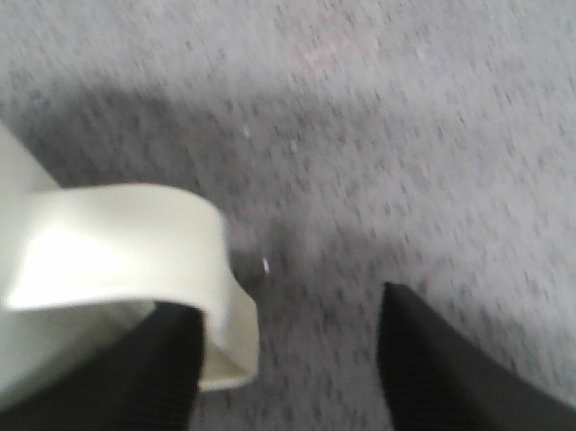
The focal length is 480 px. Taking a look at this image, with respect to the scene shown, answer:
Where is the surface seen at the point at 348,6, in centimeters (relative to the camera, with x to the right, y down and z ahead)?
(2.7, -9.3, 21.1)

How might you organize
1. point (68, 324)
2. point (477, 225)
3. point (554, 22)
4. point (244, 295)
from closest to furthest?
1. point (68, 324)
2. point (244, 295)
3. point (477, 225)
4. point (554, 22)

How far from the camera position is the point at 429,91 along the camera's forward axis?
194 millimetres

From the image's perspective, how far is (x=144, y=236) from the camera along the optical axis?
0.275 feet

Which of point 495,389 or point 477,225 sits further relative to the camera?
point 477,225

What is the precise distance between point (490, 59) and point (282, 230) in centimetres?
11.5

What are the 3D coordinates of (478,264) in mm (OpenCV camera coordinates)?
(65, 17, 165)

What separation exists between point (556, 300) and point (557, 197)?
3.9cm

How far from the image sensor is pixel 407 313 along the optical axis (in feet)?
0.319

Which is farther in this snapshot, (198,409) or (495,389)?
(198,409)

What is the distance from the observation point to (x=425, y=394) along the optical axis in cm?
8.6

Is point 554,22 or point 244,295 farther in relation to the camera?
point 554,22

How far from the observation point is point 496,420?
0.206ft

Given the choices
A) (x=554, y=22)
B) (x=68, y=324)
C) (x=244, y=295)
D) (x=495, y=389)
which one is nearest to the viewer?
(x=495, y=389)

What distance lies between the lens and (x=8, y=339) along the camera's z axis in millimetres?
76

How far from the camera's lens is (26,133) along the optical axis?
0.623 ft

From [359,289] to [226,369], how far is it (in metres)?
0.056

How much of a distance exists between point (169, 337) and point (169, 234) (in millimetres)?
19

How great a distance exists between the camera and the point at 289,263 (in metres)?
0.166

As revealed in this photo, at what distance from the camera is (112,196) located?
8.8cm

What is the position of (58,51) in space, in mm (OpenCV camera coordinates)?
(-98, -70, 204)

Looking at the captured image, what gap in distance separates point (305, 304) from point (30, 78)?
0.483 feet

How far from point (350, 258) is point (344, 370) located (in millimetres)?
37
